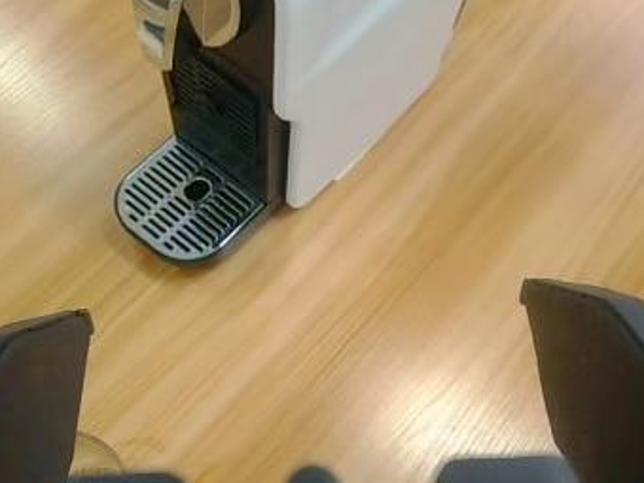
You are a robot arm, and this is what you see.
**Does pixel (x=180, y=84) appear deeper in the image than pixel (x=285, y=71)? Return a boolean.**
True

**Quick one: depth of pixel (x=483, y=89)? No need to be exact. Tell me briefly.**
Maybe 50 centimetres.

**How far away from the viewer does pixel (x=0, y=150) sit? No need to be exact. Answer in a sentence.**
The camera is 42 centimetres from pixel (x=0, y=150).

